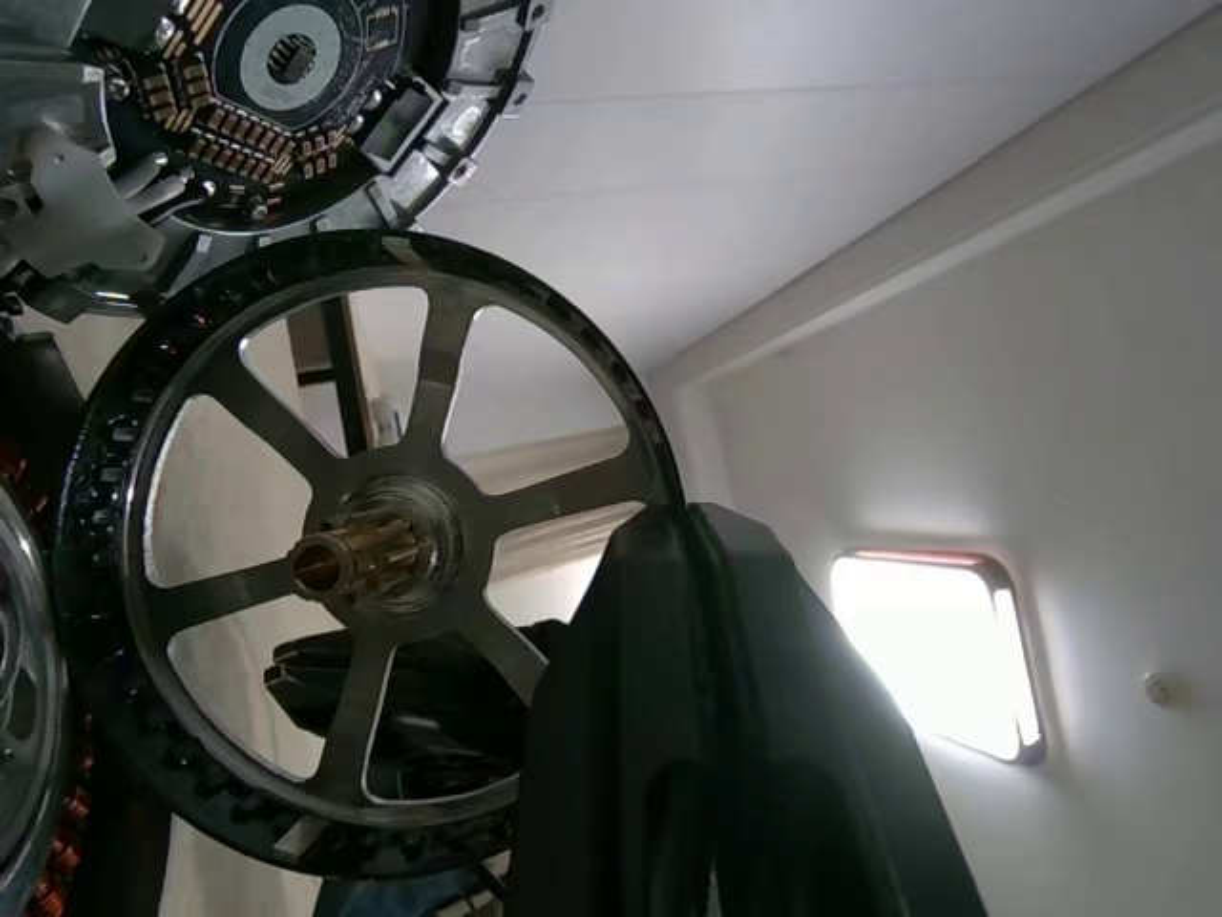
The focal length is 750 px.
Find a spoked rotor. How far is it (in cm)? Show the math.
Position in the image: (392, 549)
Edge pixels: (197, 826), (484, 254)
Size in pixels = √((484 - 197)² + (826 - 254)²) = 640 px
Real size ≈ 9.3 cm
Distance from the camera = focal length · real size / size in pixels = 750 · 9.3 / 640 = 10.9 cm
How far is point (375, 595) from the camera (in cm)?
10.8
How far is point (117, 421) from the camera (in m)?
0.110
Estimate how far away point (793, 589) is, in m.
0.074
